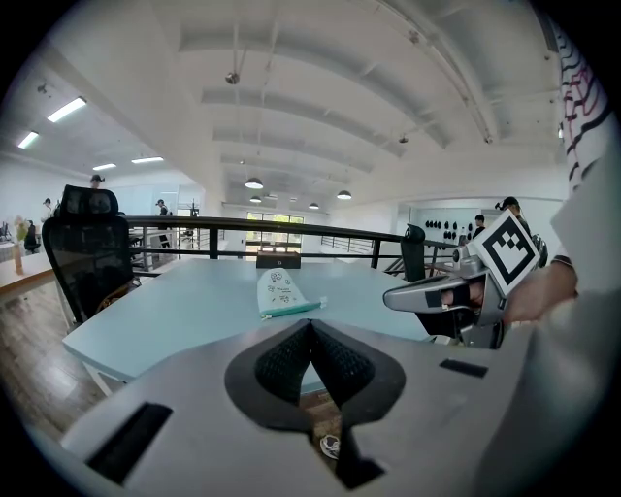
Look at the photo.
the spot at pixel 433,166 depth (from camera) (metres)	3.5
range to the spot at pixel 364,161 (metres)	4.6
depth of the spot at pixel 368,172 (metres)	5.1
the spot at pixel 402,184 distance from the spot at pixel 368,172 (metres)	1.4
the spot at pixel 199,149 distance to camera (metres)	2.9
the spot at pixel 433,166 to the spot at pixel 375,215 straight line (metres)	2.7
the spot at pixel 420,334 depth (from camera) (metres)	0.3
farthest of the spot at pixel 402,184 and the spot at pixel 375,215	spot at pixel 375,215
